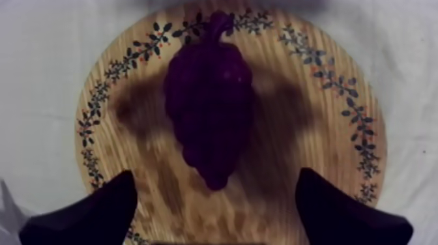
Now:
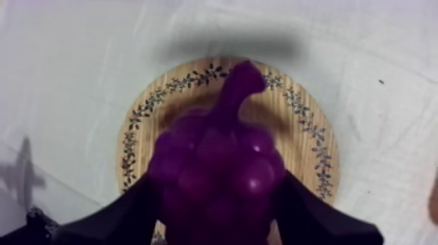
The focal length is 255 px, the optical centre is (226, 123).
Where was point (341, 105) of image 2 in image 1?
[369, 37]
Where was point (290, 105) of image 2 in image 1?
[293, 52]
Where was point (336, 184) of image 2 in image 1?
[384, 154]
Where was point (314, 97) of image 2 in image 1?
[328, 32]
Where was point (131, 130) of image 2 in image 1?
[86, 147]
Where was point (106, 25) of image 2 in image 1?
[21, 23]
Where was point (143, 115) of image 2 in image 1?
[92, 123]
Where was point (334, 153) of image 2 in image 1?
[375, 112]
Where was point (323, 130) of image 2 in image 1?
[354, 81]
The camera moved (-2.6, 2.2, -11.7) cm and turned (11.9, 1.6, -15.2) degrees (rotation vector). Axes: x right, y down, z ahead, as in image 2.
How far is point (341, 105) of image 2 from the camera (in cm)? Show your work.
Match in image 1: (369, 37)
Lens distortion: too large to triangulate
Depth ≈ 30.3 cm
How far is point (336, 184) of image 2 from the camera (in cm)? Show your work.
Match in image 1: (384, 154)
Lens distortion: too large to triangulate
Depth ≈ 29.7 cm
